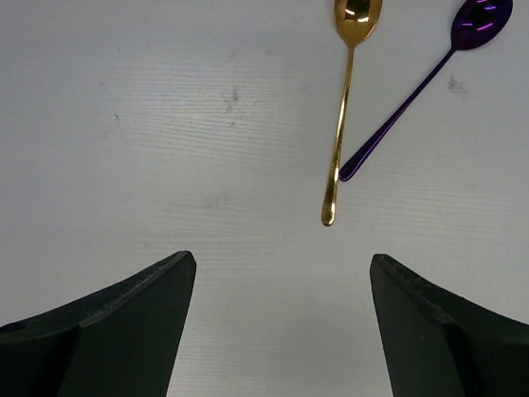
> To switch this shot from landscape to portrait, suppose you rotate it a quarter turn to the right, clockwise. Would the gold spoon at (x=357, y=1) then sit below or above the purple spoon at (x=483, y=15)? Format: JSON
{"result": "above"}
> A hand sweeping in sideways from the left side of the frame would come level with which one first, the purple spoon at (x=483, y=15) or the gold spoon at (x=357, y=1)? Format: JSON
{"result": "the gold spoon"}
